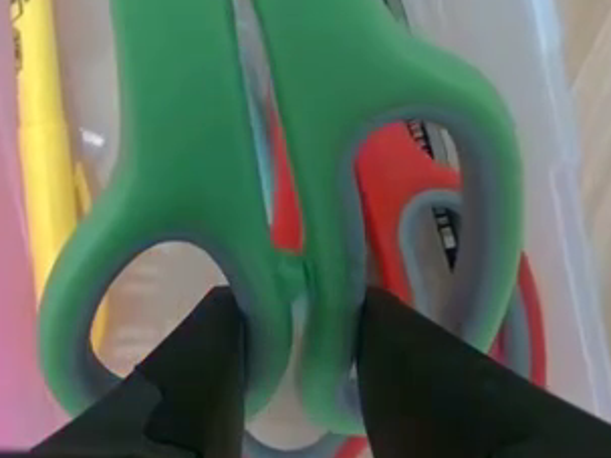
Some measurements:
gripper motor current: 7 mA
Point (5, 301) is how far from the camera?
Answer: 14.2cm.
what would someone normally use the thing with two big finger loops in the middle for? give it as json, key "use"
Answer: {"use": "cutting things like paper"}
depth of point (144, 418)
Answer: 6.4cm.
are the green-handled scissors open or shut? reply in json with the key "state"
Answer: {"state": "shut"}
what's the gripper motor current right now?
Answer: 7 mA
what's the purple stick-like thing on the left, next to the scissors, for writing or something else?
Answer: it's yellow, not purple, and looks like a pen or marker
Not the pixel distance, the real one: how far is point (47, 412) from the yellow pen at (41, 101)?
Answer: 7.4cm.
